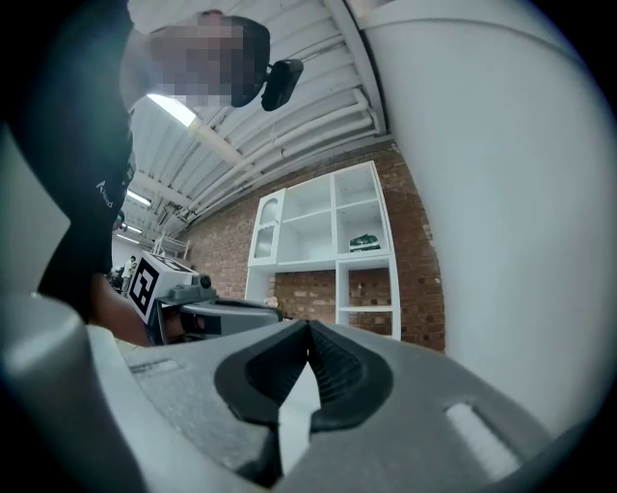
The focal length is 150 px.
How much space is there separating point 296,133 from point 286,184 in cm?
67.8

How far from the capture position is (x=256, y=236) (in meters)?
1.21

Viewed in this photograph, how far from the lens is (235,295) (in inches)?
63.83

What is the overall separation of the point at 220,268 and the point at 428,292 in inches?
96.02

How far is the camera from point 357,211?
3.079 ft

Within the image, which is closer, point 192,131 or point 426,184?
point 426,184

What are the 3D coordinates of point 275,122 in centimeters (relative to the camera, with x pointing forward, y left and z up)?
(161.0, 46.2, 164.0)

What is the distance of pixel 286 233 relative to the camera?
1.17 metres

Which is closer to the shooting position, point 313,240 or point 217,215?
point 313,240

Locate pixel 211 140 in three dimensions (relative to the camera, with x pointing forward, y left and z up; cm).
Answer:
(158.9, 139.6, 148.6)

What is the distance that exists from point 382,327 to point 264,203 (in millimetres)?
1408

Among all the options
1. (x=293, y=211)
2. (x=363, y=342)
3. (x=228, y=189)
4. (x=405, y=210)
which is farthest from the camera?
(x=228, y=189)

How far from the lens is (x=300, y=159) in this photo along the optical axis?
1.71 m

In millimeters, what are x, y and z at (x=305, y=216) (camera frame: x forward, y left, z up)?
(1042, 31, 202)

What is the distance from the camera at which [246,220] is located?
6.743ft

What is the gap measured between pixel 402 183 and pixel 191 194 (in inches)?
168.56

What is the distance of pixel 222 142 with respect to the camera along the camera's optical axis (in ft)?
5.72

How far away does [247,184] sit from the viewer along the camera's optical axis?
2.13 m

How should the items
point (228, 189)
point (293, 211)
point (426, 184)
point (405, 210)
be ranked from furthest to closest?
point (228, 189), point (293, 211), point (405, 210), point (426, 184)

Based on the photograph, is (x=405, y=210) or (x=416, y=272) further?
(x=405, y=210)

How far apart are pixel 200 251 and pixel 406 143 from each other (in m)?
3.61

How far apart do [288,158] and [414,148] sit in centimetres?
145.4

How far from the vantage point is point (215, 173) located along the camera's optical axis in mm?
2448
